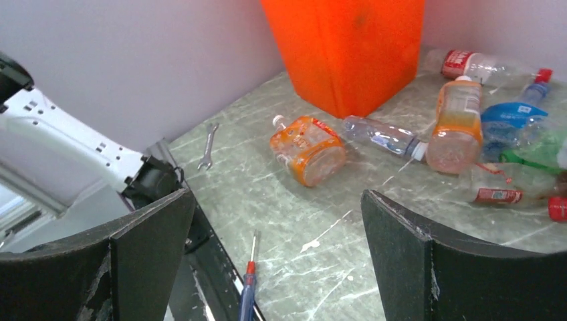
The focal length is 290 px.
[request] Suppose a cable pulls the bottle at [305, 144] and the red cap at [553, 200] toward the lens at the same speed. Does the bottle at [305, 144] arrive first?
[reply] No
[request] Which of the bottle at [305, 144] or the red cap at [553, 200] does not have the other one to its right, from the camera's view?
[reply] The red cap
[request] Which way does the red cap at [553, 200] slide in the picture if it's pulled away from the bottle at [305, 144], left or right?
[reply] Right
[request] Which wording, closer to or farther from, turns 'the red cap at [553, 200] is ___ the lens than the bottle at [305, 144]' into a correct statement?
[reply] Closer to
